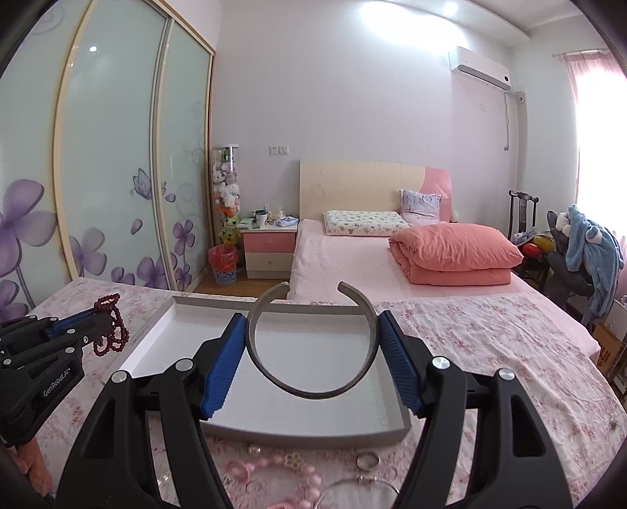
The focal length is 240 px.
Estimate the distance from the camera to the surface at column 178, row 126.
1.43 meters
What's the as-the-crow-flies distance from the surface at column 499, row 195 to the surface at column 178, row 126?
3.27 meters
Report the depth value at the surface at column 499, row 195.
2.14 meters
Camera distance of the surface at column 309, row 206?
2.13 meters
